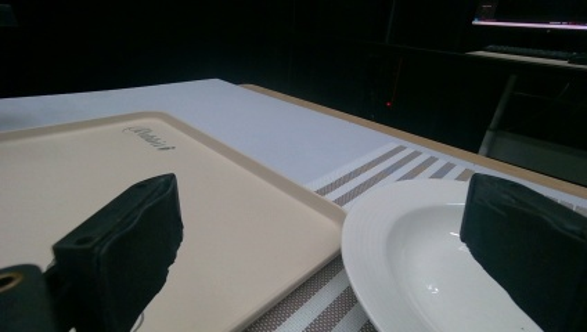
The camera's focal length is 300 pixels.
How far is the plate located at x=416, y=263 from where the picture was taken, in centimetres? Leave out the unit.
21.2
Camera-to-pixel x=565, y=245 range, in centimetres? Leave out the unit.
6.1
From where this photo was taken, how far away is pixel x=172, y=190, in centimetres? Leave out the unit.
8.1
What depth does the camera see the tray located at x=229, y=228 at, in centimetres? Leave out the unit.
24.2
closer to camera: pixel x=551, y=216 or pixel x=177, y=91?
pixel x=551, y=216
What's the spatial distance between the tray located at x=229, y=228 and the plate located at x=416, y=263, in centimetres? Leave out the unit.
14.3
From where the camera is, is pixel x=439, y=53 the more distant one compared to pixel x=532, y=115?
No
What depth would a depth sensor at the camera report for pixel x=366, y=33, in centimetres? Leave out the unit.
166.9
